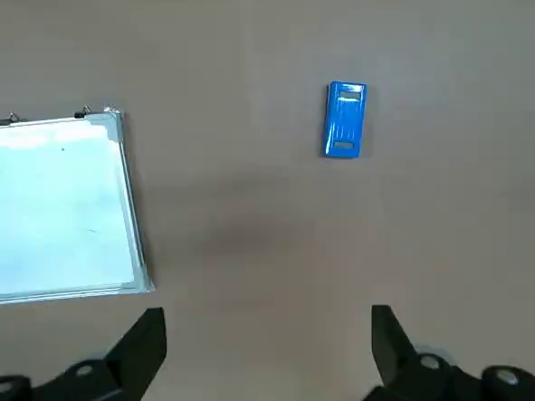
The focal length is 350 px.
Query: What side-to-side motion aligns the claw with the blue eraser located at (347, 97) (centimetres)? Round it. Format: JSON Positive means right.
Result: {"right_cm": 9}
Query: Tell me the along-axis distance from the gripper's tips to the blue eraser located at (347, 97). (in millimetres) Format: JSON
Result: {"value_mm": 371}
